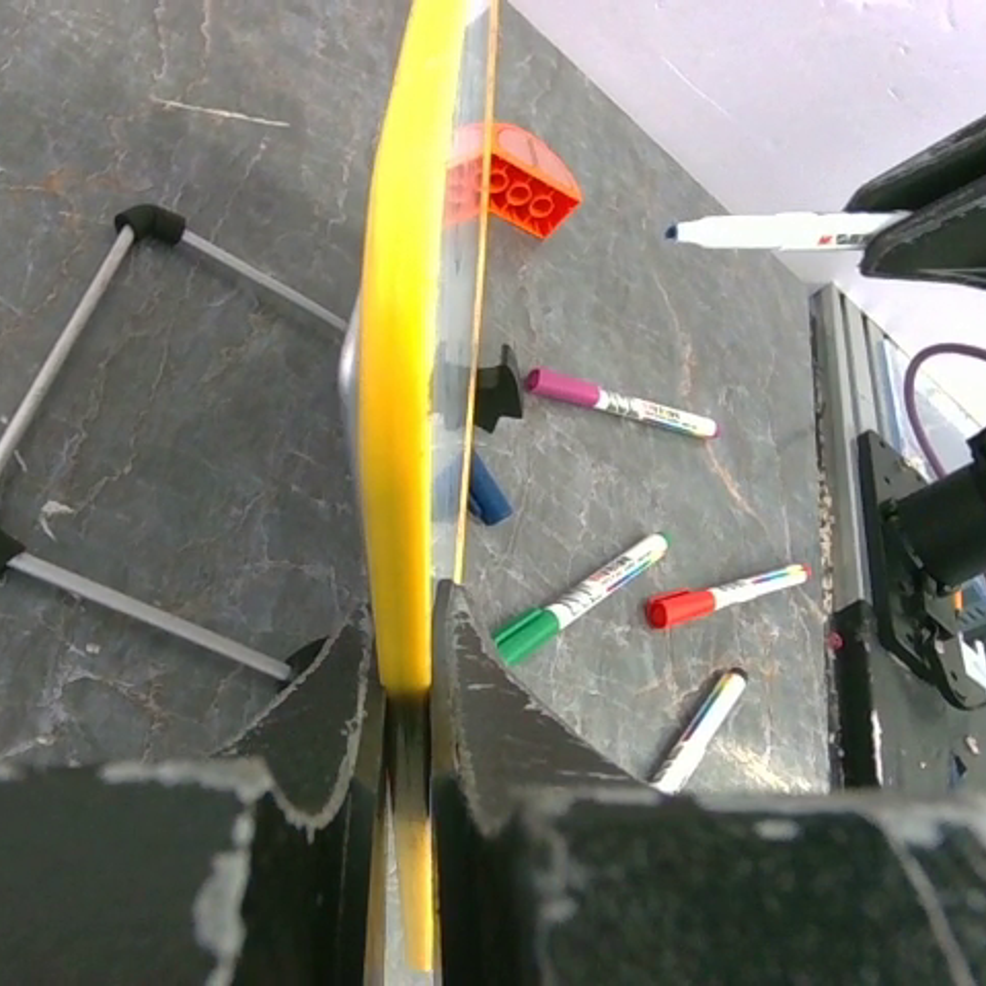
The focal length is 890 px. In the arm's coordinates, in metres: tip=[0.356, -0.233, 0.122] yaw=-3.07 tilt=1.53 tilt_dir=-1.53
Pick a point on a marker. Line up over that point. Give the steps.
Marker: pixel (551, 385)
Where the gripper would land: (182, 796)
Gap right in the picture ≈ 0.142 m
Gap up in the picture ≈ 0.212 m
Picture right, in the arm's axes = (cos(yaw), sin(yaw)) = (cos(-3.07), sin(-3.07)) = (-0.997, -0.072)
Picture up, in the arm's axes = (-sin(yaw), cos(yaw)) = (0.072, -0.997)
Move = gap right * picture right + gap up * picture up = 0.142 * (-0.997, -0.072) + 0.212 * (0.072, -0.997) = (-0.126, -0.222) m
New position = tip + move = (0.356, -0.233) + (-0.126, -0.222) = (0.230, -0.455) m
Length of the move = sqrt((-0.126)^2 + (-0.222)^2) = 0.255 m
Lined up to begin with (within 0.02 m)? 0.255 >= 0.02, so no
